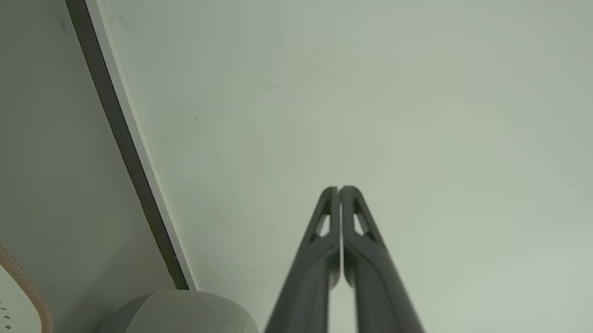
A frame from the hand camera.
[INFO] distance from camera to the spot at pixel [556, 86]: 0.547 m
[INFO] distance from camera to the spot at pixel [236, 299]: 0.987 m
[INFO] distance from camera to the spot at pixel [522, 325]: 0.906 m
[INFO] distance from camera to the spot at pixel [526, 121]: 0.591 m
